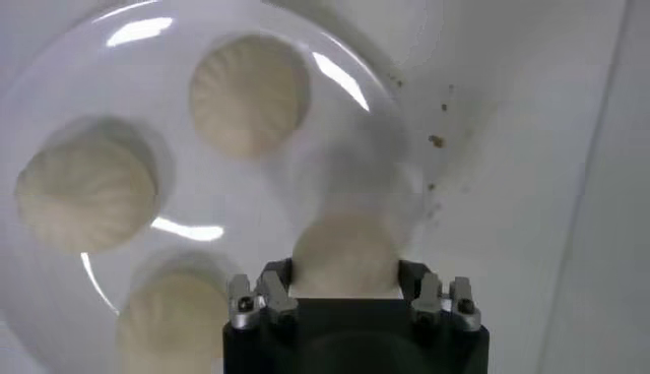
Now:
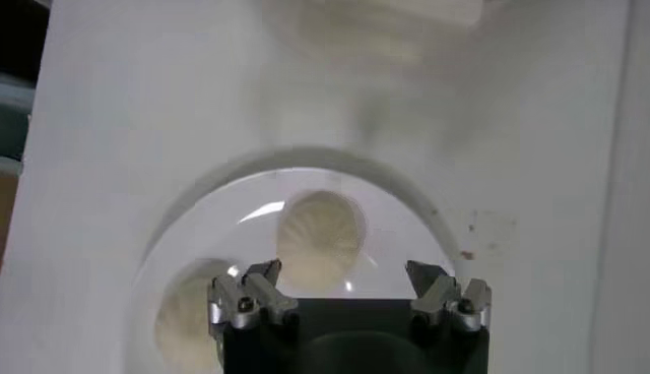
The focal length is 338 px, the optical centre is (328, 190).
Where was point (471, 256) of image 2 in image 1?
[442, 144]
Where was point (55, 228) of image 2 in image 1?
out of view
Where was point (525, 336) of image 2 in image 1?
[495, 243]
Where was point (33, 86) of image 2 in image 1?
out of view
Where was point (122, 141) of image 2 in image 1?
out of view
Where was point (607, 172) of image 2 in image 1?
[615, 54]
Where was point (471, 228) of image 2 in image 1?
[445, 107]
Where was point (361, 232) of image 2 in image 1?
[304, 97]
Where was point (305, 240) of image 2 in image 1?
[222, 86]
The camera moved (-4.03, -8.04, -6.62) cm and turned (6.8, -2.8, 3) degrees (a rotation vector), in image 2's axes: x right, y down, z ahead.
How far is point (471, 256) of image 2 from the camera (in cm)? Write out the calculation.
Match in image 1: (442, 144)
Lens distortion: small
Corrected for the turn = (442, 144) rotated by (-6.8, 2.8, -3) degrees = (458, 178)
Disparity in y = 178 - 256 = -78 px
Pixels from centre = 178 - 190 = -12 px
Depth = (focal length * move down - pixels from centre * move ahead) / disparity = (338 * (-8.04) - (-12) * (-6.62)) / (-78) = (-2717.52 - 79.44) / (-78) = -2796.96 / (-78) = 35.9 cm
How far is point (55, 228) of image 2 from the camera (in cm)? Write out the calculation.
Match in image 1: out of view, so can't triangulate
Estimated depth: about 31.6 cm
